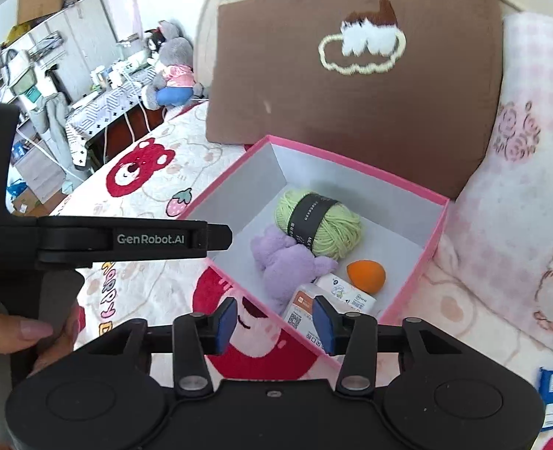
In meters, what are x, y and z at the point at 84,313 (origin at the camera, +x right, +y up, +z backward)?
(-0.369, -0.163, -0.415)

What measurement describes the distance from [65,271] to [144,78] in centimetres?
133.8

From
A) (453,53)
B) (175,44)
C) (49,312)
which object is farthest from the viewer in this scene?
(175,44)

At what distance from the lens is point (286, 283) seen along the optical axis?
333mm

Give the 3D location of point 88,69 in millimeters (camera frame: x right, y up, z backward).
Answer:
(-1856, 1587, -1933)

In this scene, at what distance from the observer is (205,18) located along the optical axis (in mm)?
722

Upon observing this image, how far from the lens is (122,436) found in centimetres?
3.4

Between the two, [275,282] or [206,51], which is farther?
[206,51]

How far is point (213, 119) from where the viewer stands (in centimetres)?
62.8

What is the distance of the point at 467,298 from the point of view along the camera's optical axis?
275 mm

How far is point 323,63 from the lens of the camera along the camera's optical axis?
375mm

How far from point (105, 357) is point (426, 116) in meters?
0.386

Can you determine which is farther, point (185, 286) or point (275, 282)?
point (185, 286)

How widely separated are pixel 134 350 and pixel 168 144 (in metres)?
0.771

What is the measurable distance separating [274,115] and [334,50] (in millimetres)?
180

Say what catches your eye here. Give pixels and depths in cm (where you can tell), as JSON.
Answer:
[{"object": "purple plush toy", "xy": [288, 263], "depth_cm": 34.1}, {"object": "pink patterned pillow", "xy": [517, 192]}, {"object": "orange sponge egg", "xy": [366, 276], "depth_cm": 31.5}, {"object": "pink box", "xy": [425, 255], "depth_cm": 24.1}, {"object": "brown pillow", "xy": [351, 81], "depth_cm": 35.4}, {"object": "green yarn ball", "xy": [319, 224], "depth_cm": 33.3}]

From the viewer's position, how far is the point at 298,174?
1.444 ft

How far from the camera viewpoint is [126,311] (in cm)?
40.4
